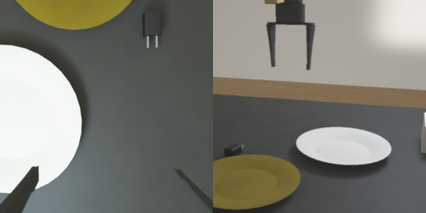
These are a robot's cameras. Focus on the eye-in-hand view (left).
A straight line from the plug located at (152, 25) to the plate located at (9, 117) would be 0.259 metres long.
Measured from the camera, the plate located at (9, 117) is 0.340 metres away.
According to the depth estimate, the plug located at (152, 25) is 0.304 metres from the camera.
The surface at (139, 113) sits 0.346 metres from the camera.
